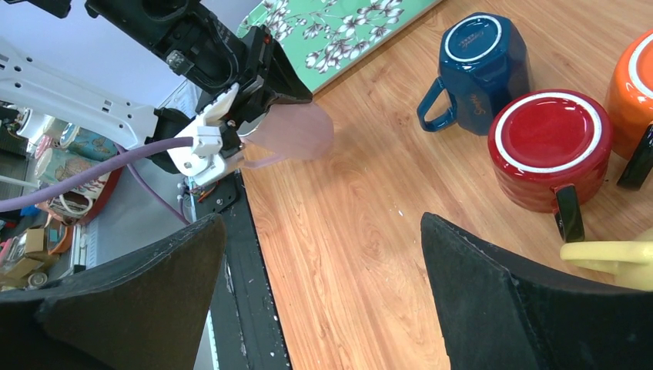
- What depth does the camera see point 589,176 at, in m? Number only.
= 0.247
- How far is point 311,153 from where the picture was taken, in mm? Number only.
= 421
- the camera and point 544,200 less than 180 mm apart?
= No.
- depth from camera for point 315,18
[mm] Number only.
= 590
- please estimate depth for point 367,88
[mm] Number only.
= 480
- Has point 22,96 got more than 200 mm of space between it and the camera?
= Yes.
